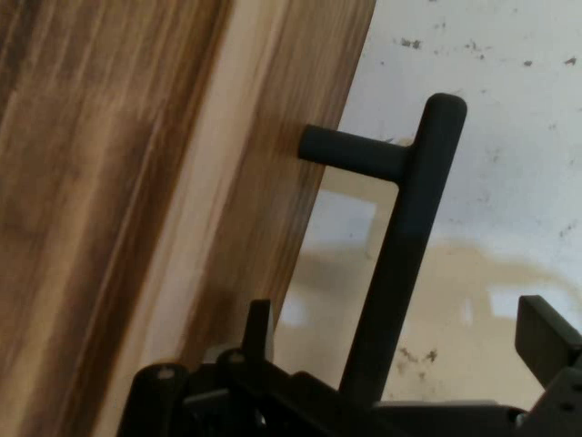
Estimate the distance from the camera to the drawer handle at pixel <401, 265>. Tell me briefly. Looks like 0.193 m.
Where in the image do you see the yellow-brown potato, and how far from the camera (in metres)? I'd need a view that shows the yellow-brown potato, and this one doesn't.
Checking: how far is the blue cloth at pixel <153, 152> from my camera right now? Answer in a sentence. I can't see the blue cloth here.
